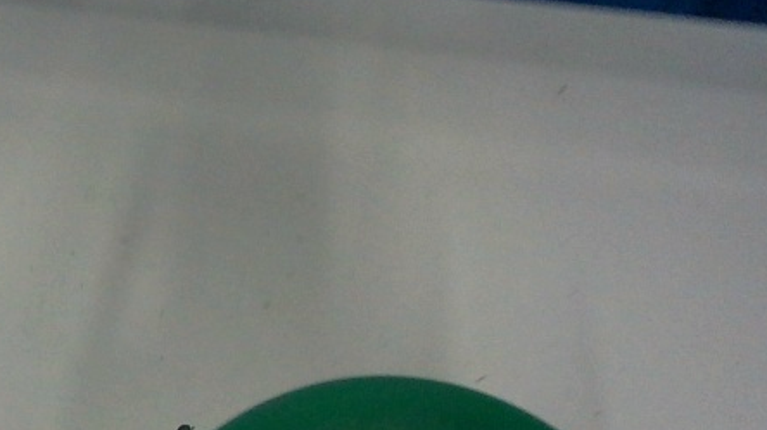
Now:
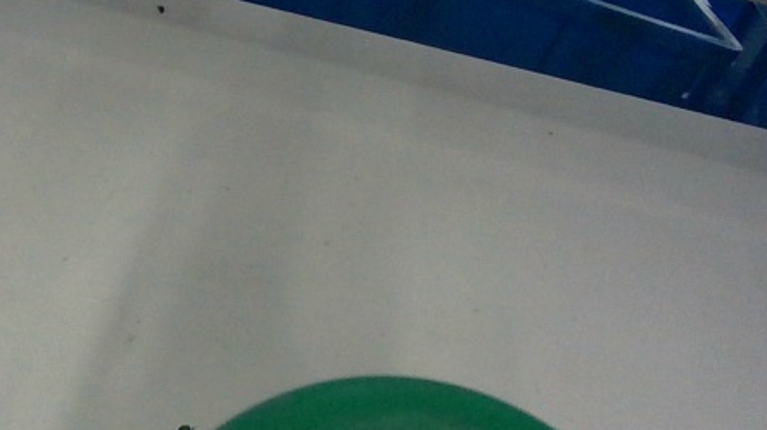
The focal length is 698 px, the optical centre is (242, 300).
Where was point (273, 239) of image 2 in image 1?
[193, 308]
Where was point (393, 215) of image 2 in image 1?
[355, 245]
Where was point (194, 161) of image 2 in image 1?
[81, 205]
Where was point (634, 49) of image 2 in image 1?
out of view
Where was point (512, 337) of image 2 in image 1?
[532, 411]
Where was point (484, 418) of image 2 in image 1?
on the gripper
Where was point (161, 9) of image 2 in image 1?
out of view
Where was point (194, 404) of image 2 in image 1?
out of view
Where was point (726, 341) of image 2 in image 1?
out of view
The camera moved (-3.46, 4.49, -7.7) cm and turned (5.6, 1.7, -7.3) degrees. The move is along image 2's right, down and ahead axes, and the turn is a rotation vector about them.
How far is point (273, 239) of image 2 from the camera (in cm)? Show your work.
Same point in image 1: (193, 308)
Lens distortion: small
Corrected for the turn = (193, 308) rotated by (-5.6, -1.7, 7.3) degrees = (167, 369)
Parallax in y = 369 - 239 = 130 px
Pixels from centre = 369 - 300 = 69 px
Depth = (focal length * move down - pixels from centre * move ahead) / parallax = (698 * 4.49 - 69 * (-7.7)) / 130 = (3134.02 - (-531.3)) / 130 = 3665.32 / 130 = 28.2 cm
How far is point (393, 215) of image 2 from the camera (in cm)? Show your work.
Same point in image 1: (355, 245)
Lens distortion: small
Corrected for the turn = (355, 245) rotated by (-5.6, -1.7, 7.3) degrees = (335, 327)
Parallax in y = 327 - 215 = 112 px
Pixels from centre = 327 - 300 = 27 px
Depth = (focal length * move down - pixels from centre * move ahead) / parallax = (698 * 4.49 - 27 * (-7.7)) / 112 = (3134.02 - (-207.9)) / 112 = 3341.92 / 112 = 29.8 cm
